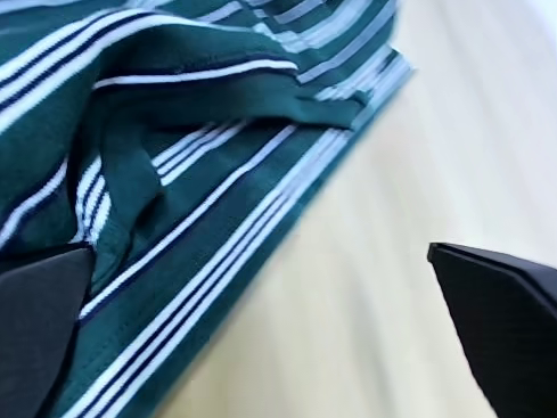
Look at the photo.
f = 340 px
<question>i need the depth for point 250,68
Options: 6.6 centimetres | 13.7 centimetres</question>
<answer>13.7 centimetres</answer>
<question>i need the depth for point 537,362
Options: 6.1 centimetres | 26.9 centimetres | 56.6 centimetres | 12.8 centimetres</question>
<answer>6.1 centimetres</answer>
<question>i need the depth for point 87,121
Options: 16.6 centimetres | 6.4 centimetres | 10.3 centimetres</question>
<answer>10.3 centimetres</answer>
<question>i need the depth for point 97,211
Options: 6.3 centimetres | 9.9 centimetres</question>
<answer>9.9 centimetres</answer>
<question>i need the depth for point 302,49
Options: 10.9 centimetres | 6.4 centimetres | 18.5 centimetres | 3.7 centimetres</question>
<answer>18.5 centimetres</answer>
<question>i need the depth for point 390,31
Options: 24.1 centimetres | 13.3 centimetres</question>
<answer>24.1 centimetres</answer>
